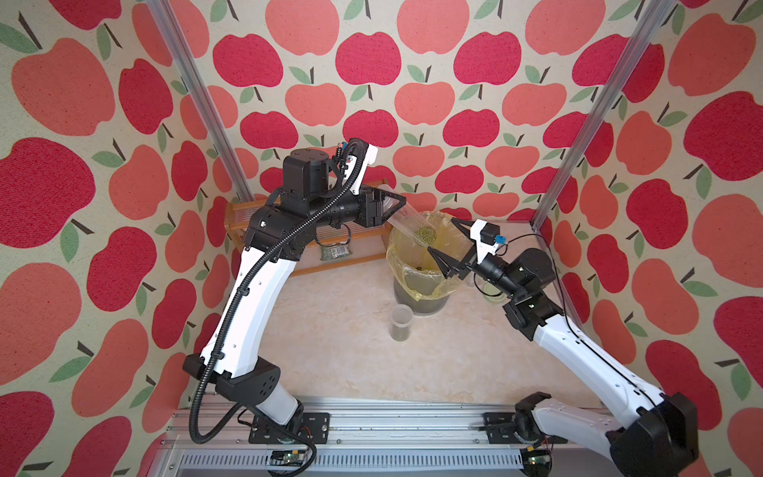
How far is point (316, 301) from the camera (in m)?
1.00
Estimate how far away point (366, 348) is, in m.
0.89
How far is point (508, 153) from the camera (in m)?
1.03
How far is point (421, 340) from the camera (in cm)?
90.8
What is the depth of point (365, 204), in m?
0.50
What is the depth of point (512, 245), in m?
0.57
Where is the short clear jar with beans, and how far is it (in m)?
(401, 323), 0.822 m
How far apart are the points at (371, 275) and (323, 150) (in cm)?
47.8
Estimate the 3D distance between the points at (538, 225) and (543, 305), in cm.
80.5
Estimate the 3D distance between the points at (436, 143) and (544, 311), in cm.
67.8
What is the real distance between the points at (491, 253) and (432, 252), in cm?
11.9
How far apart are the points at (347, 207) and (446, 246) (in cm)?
43.9
